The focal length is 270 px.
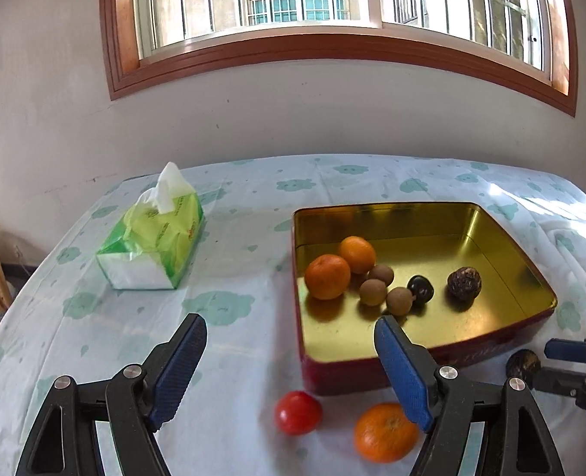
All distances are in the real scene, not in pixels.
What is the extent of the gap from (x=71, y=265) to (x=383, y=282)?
427mm

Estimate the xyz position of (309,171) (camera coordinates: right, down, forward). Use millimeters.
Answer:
(31, -124, 484)

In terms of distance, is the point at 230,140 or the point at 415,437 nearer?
the point at 415,437

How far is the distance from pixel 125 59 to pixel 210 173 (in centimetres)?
50.0

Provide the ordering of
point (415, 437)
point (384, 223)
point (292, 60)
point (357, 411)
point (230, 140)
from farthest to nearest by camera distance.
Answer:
point (230, 140)
point (292, 60)
point (384, 223)
point (357, 411)
point (415, 437)

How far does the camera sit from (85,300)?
9.64 inches

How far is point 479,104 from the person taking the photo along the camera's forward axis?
531mm

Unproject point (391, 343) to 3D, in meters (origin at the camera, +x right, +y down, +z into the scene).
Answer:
(0.038, 0.041, 0.092)

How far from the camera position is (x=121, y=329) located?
0.215 metres

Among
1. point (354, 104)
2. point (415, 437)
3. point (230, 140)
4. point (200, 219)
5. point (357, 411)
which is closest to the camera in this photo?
point (415, 437)

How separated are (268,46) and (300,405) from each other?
671 mm

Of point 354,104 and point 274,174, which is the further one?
point 354,104

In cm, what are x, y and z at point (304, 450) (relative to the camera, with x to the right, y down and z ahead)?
(0.8, 13.8, 13.2)

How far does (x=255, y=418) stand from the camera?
0.499 feet

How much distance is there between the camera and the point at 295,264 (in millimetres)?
209

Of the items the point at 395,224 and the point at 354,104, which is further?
the point at 354,104

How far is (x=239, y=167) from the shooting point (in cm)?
52.5

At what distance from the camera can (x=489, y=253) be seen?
0.838ft

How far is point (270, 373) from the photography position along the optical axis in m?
0.183

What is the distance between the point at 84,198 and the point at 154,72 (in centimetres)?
57.6

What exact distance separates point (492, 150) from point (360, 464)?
32.99 inches

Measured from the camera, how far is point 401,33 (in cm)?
52.1

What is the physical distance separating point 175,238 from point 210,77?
0.514 m
